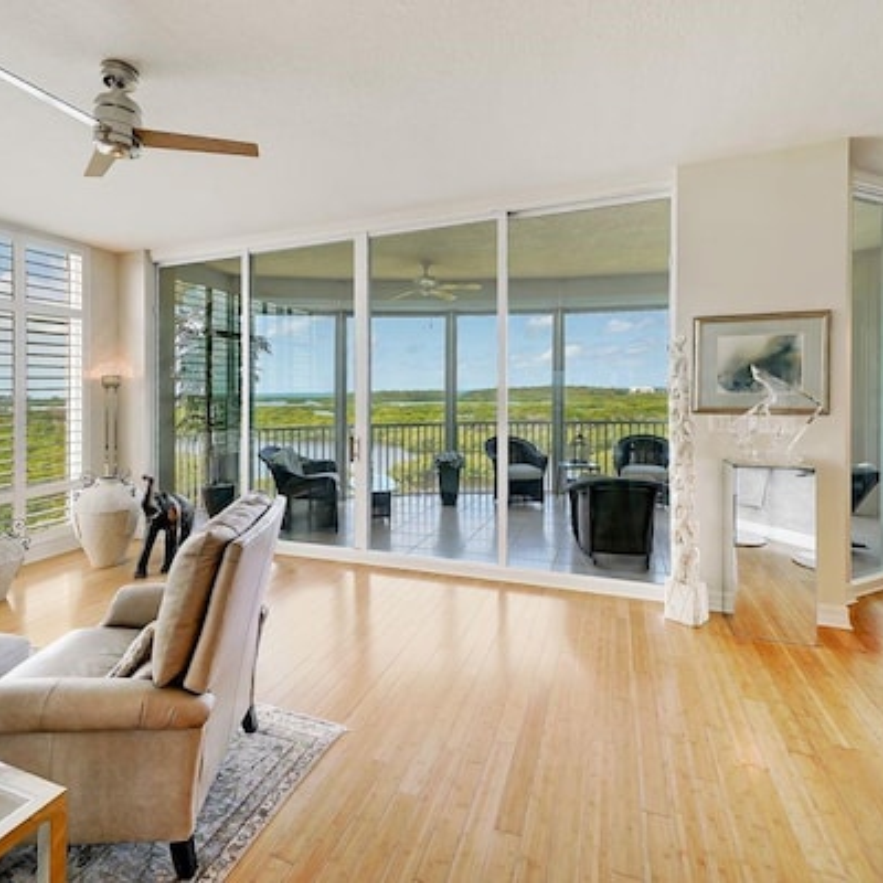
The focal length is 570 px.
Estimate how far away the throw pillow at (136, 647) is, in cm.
178.7
